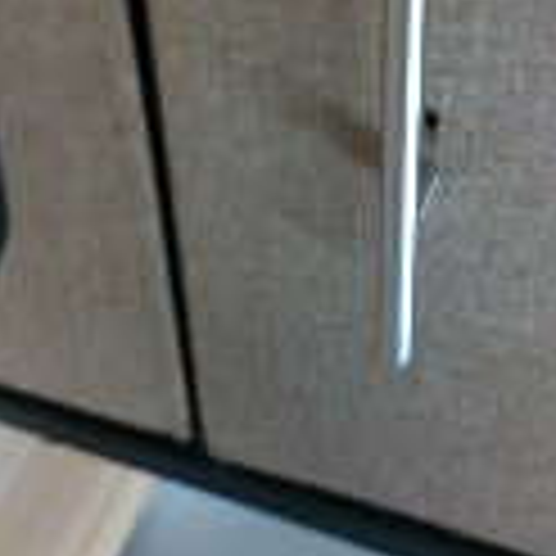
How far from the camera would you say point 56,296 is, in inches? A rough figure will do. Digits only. 11
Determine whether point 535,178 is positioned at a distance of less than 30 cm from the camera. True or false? true
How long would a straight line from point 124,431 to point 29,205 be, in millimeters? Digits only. 100
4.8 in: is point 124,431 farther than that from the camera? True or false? true
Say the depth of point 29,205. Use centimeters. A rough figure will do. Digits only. 26
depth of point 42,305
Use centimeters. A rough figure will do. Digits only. 28
